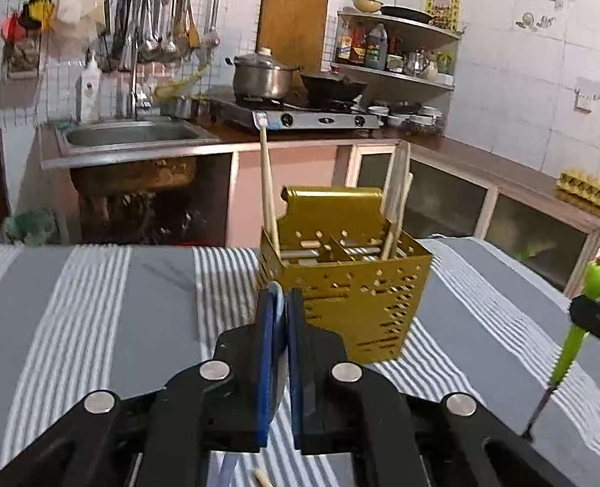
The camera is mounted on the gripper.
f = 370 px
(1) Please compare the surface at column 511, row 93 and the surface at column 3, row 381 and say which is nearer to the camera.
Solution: the surface at column 3, row 381
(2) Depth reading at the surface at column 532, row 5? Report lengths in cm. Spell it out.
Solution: one hundred thirty-nine centimetres
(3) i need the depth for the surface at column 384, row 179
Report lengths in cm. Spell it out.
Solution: one hundred seventy-eight centimetres
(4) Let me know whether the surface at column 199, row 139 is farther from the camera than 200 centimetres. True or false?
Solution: false
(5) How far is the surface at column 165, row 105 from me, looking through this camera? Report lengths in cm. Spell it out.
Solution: one hundred forty-one centimetres
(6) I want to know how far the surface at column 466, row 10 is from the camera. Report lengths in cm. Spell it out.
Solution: one hundred seventy centimetres
